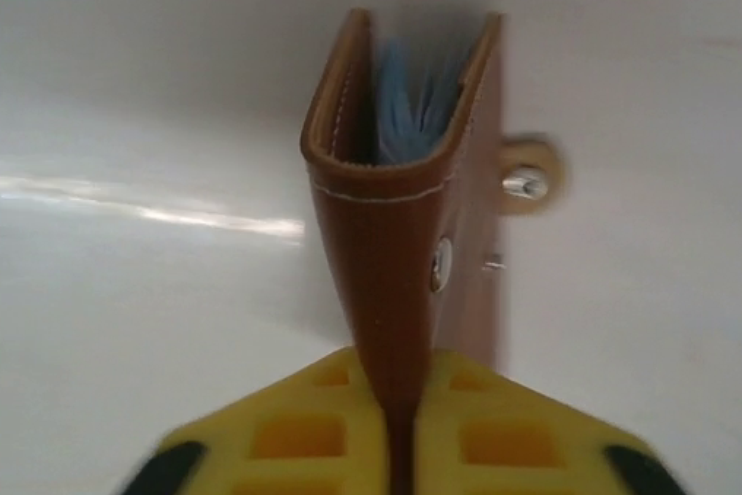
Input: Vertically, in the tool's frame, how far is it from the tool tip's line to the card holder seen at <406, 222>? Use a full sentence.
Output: From the hand camera's perspective, the card holder seen at <406, 222> is offset from the gripper centerline by 3.4 cm up.
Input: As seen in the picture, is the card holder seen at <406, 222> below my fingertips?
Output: No.
